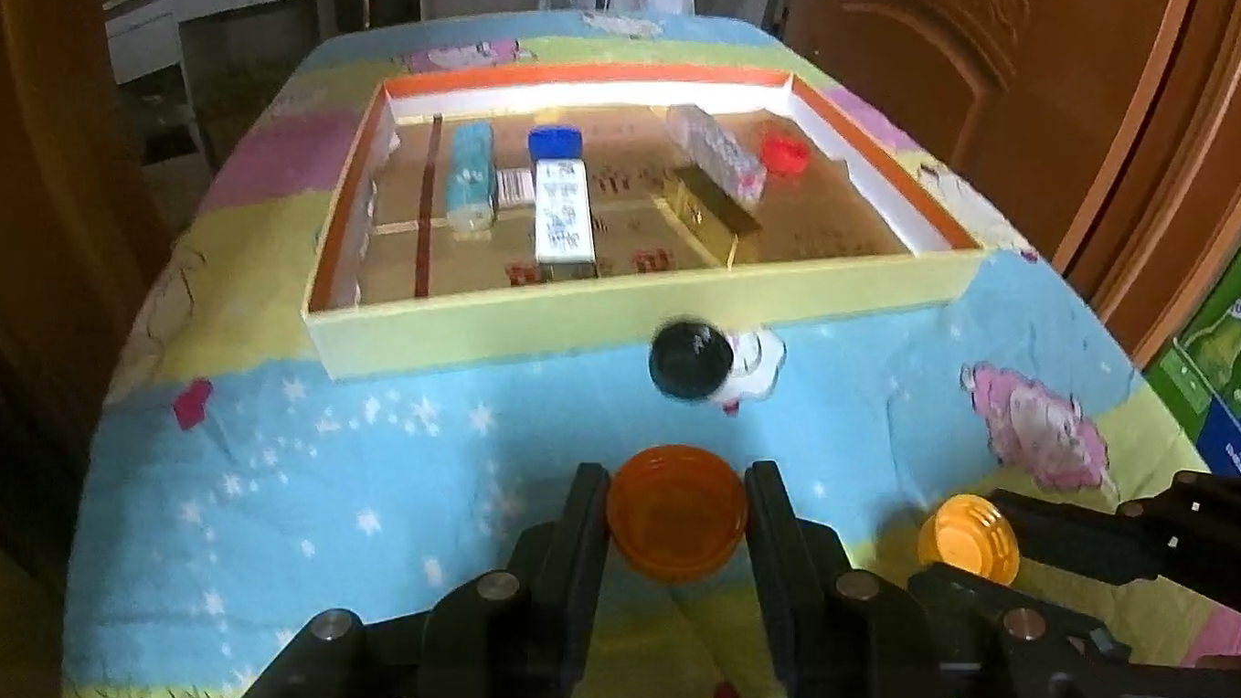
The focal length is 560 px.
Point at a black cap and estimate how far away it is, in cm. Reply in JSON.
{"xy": [688, 352], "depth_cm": 19.8}
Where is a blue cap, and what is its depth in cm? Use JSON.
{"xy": [546, 142], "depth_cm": 28.4}
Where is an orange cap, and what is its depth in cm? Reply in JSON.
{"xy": [673, 504], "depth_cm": 11.6}
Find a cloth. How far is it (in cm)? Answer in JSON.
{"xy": [257, 492], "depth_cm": 14.1}
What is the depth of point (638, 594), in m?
0.15
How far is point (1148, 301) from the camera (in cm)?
46.5
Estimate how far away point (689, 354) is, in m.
0.20
